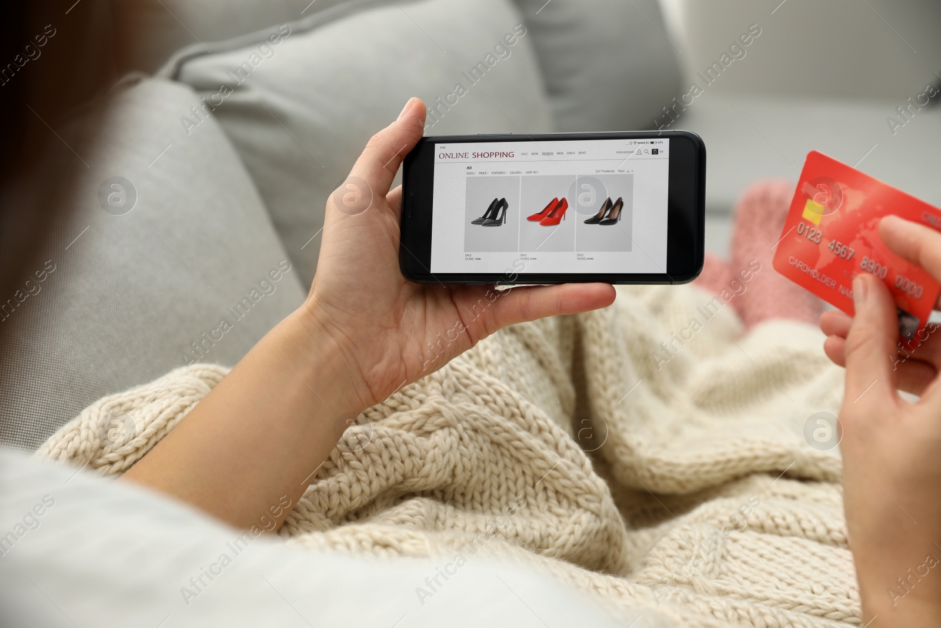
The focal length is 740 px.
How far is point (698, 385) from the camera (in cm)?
48.0
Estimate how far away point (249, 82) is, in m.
0.458
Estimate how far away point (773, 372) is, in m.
0.486
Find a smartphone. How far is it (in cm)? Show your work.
Pixel: (554, 207)
Opposite edges: (402, 213), (704, 204)
Apparent size = √((704 − 402)² + (213 − 204)²) = 302 px
True size ≈ 14.2 cm
Distance = focal length × true size / apparent size = 740 × 14.2 / 302 = 34.8 cm
